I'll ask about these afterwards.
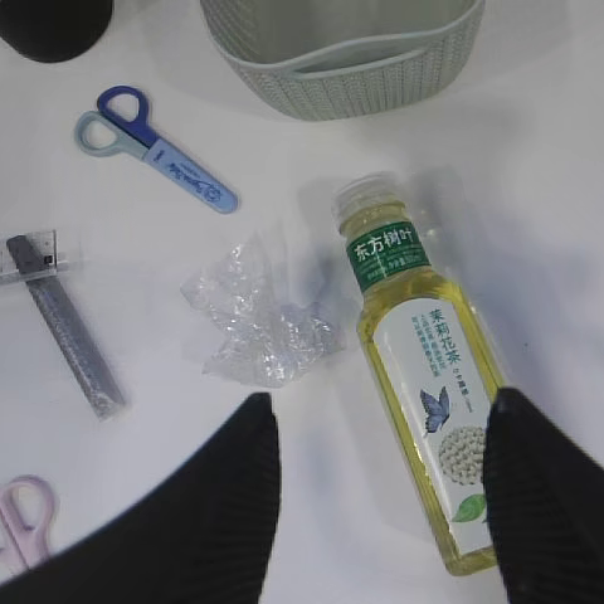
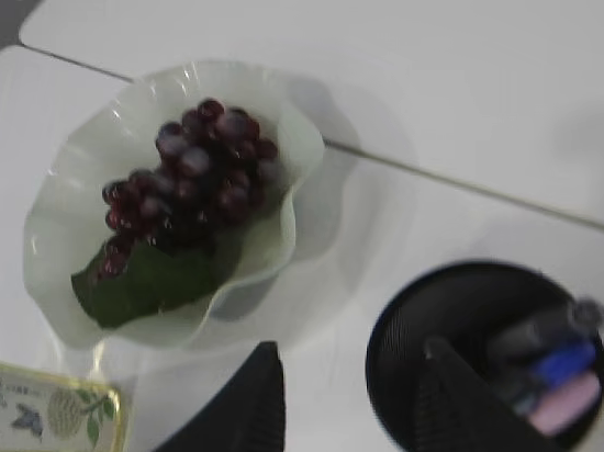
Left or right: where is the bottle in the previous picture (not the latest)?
right
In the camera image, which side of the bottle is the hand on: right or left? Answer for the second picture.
right
